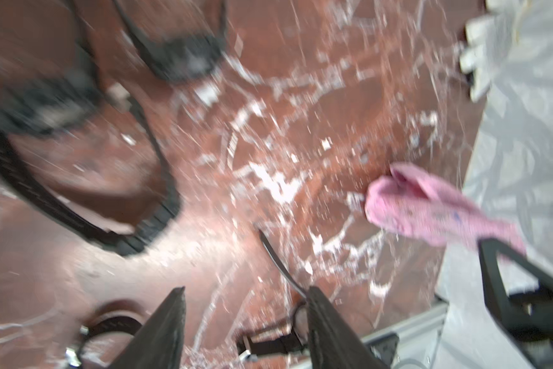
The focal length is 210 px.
Q1. Hit the pink fluffy cloth near (x=416, y=206) from its left side, as seen in the image: would it move toward the picture's middle?
A1. no

Q2. If the camera pans left, will the pink fluffy cloth near (x=416, y=206) drift toward the middle of the frame?
A2. no

